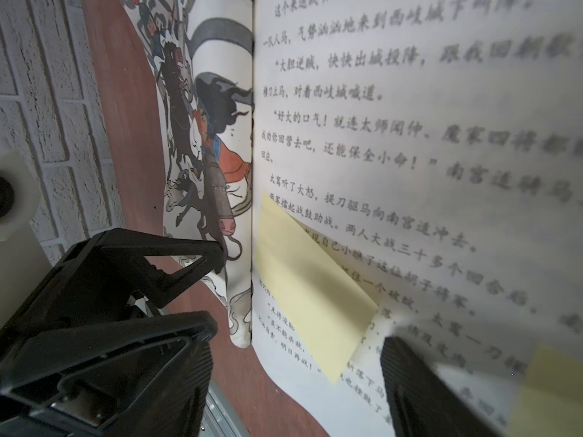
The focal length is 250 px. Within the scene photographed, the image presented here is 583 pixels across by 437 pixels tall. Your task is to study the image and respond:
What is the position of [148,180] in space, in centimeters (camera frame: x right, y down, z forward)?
(-18.2, -4.6, 31.9)

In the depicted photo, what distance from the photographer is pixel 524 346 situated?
64mm

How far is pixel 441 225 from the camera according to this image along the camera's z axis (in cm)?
7.3

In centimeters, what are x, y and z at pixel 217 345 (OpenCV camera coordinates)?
(-7.4, 12.0, 25.3)

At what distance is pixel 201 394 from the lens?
0.299ft

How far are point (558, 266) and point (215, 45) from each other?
5.63 inches

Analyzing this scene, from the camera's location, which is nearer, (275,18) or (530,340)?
(530,340)

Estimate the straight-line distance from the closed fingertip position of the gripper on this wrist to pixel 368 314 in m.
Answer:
0.031

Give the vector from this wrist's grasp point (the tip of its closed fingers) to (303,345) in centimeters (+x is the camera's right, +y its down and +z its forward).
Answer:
(0.3, 1.5, 3.9)

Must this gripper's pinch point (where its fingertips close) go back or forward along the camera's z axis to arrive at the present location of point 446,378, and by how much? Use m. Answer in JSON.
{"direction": "back", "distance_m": 0.028}

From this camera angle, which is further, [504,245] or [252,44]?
[252,44]

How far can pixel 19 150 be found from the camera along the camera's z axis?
18.82 inches

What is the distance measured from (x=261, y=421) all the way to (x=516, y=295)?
0.215m

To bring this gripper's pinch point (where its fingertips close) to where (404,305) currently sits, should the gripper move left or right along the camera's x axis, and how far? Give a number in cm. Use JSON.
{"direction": "right", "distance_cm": 3.7}

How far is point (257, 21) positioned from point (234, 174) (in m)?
0.068

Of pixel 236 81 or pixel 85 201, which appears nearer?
pixel 236 81

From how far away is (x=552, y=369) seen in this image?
0.061m

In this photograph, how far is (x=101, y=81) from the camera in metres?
0.419

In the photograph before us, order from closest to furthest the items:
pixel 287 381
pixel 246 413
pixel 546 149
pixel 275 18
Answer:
pixel 546 149 < pixel 275 18 < pixel 287 381 < pixel 246 413

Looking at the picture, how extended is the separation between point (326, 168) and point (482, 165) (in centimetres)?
5.2

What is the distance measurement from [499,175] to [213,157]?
0.126 metres

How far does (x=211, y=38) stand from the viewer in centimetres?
11.4

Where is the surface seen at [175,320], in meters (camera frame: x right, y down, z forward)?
(-0.060, 0.049, 0.131)

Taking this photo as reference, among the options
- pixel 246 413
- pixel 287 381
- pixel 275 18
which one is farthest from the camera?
pixel 246 413

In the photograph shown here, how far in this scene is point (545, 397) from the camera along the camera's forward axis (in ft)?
0.208

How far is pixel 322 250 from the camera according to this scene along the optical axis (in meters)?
0.110
